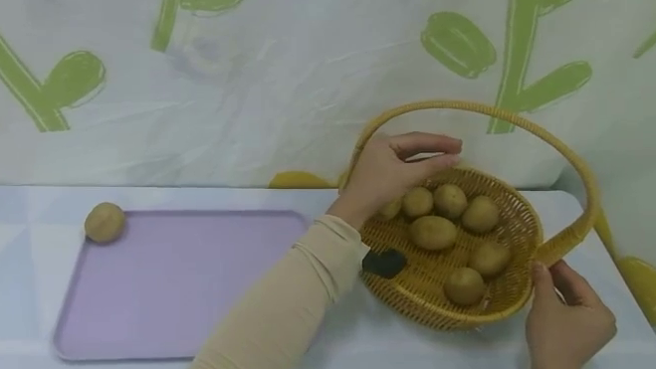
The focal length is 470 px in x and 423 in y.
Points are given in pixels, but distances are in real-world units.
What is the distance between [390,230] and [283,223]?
160 mm

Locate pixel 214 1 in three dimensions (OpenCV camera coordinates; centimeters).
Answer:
(-12.2, -21.9, 48.0)

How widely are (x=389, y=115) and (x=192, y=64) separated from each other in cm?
24.4

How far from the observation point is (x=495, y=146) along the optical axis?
27.46 inches

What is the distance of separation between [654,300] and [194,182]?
64.9 centimetres

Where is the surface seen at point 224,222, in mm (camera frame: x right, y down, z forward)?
(-152, 62, 683)

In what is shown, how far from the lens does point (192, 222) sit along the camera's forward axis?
2.192 feet

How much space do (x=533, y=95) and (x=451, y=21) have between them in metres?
0.195

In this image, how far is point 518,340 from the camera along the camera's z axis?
58.5 cm

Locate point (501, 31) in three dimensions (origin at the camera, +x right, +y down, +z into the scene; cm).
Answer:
(19.9, -19.7, 54.1)

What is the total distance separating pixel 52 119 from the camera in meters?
0.578

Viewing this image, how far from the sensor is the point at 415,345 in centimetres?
57.3

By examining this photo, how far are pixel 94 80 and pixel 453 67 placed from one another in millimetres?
439

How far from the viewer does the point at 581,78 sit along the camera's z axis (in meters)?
0.634

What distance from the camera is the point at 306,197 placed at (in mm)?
736

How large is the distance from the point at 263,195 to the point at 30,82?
35.3 cm

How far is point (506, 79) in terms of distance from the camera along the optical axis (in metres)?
0.602

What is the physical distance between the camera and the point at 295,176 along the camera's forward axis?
27.76 inches
